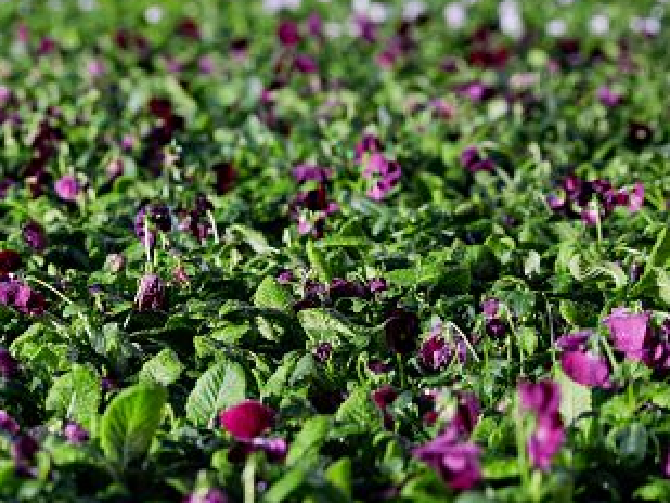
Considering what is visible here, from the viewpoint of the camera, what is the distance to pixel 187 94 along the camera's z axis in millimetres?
6109

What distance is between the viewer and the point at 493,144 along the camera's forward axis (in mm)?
4850

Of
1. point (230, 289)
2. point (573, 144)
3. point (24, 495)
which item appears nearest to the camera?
point (24, 495)

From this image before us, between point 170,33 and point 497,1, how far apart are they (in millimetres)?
2533

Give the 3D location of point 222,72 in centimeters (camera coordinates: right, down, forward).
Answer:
(-36, -58, 689)

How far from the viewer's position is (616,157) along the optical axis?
5.06m

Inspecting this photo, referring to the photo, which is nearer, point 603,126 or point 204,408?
point 204,408

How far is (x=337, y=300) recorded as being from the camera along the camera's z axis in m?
3.37

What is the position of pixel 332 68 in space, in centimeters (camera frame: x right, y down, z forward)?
(-1, -59, 696)

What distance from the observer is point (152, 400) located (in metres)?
2.57

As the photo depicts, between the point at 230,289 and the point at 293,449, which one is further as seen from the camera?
the point at 230,289

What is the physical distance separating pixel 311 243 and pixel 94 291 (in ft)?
1.59

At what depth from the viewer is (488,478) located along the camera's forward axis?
247 centimetres

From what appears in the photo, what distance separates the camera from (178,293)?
136 inches

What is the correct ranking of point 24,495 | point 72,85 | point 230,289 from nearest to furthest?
point 24,495 < point 230,289 < point 72,85

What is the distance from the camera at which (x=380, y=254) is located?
374 centimetres

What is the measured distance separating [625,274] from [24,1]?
6.99 m

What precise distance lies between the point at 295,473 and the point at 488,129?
3.16m

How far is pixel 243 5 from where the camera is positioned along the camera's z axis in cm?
997

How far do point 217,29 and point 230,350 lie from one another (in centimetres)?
566

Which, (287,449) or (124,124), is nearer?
(287,449)

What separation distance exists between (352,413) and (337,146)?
2.39 metres

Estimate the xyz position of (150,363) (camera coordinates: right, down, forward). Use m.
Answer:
(-0.25, 0.15, 2.90)
